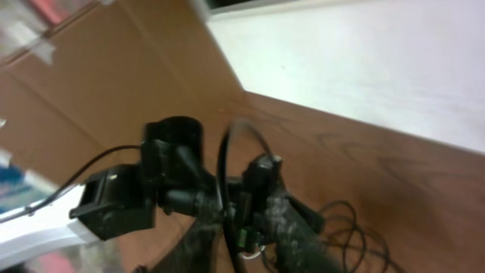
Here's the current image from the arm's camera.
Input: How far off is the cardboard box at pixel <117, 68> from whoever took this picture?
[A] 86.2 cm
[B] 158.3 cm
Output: A
